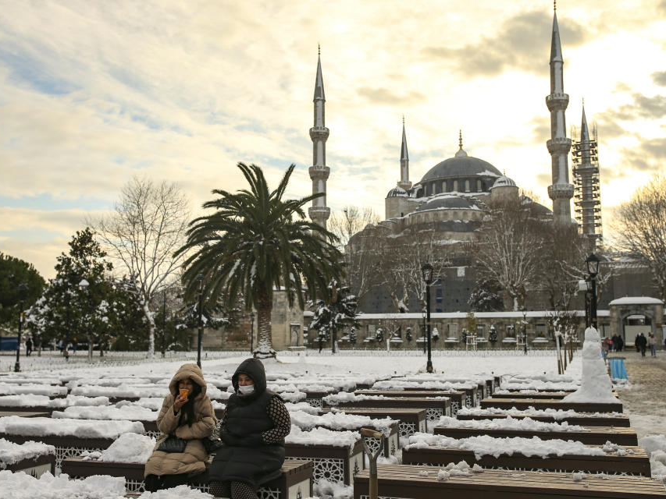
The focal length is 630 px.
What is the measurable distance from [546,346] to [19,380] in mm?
35824

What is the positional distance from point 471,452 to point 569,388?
24.6ft

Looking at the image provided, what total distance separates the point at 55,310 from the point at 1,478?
1306 inches

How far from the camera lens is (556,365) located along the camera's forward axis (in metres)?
25.8

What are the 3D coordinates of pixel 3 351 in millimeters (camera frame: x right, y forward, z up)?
(-25295, 47808, -7824)

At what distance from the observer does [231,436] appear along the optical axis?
473 centimetres

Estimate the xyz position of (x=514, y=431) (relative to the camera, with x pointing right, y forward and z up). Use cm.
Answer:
(190, 668, -191)

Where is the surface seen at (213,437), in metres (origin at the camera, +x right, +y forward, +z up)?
(-0.97, 5.08, -1.52)

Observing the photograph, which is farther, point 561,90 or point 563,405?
point 561,90

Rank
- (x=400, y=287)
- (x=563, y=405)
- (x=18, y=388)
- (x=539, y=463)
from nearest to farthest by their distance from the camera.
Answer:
(x=539, y=463) → (x=563, y=405) → (x=18, y=388) → (x=400, y=287)

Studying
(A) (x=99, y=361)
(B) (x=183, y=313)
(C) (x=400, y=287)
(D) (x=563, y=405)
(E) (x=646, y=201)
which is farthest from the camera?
(C) (x=400, y=287)

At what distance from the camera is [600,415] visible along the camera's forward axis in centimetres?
773

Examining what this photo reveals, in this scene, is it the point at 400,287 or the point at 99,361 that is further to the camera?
the point at 400,287

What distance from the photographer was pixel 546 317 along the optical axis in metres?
43.5

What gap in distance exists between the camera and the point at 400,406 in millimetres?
9624

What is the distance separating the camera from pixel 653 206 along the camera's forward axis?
4163 cm

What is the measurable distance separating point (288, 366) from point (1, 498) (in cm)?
2071

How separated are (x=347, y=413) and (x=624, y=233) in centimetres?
4072

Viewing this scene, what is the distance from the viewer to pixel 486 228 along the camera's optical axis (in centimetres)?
6233

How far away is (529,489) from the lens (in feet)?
13.8

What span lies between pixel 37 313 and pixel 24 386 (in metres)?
28.2

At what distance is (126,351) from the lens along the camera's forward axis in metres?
47.3

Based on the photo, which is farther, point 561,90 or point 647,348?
point 561,90
